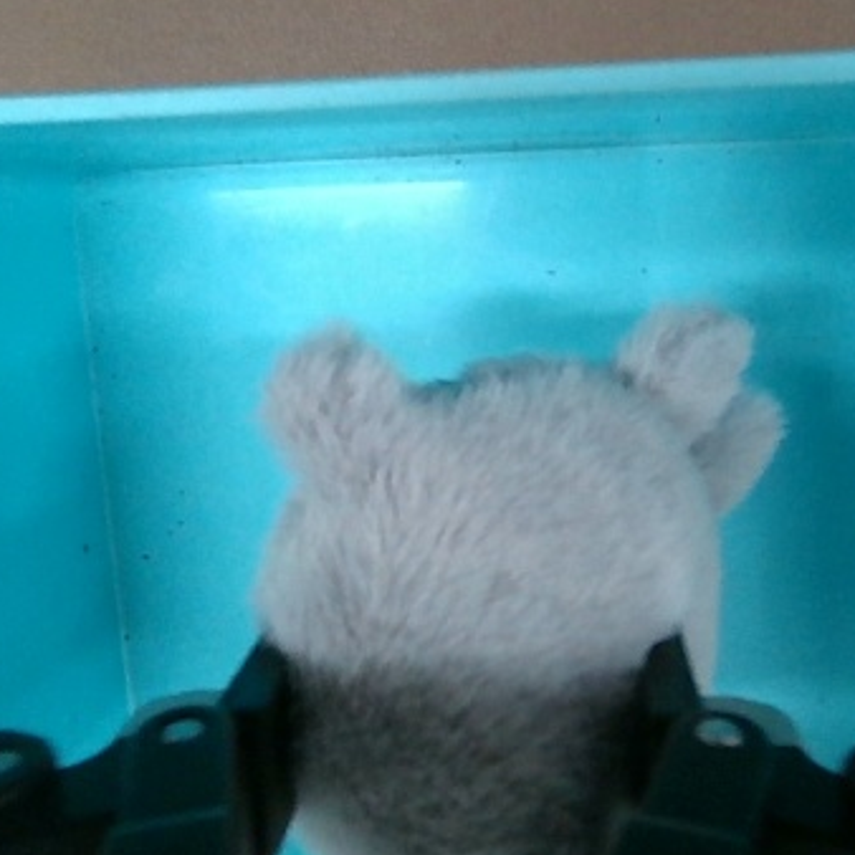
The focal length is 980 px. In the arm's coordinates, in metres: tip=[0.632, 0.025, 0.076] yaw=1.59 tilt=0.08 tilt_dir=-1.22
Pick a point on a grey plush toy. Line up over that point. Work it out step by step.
Grey plush toy: at (492, 567)
Spot straight below the gripper: (475, 682)
Offset right in the picture ≈ 0.007 m
Offset up in the picture ≈ 0.032 m
Picture right, in the arm's axes = (cos(yaw), sin(yaw)) = (cos(1.59), sin(1.59)) = (-0.019, 1.000)
Picture up, in the arm's axes = (-sin(yaw), cos(yaw)) = (-1.000, -0.019)
Move = offset right × picture right + offset up × picture up = 0.007 × (-0.019, 1.000) + 0.032 × (-1.000, -0.019) = (-0.032, 0.006) m
Goal = tip + move = (0.632, 0.025) + (-0.032, 0.006) = (0.600, 0.031) m
Length of the move = √((-0.032)² + 0.006²) = 0.033 m
Lined up to begin with (within 0.02 m)? 0.033 ≥ 0.02, so no
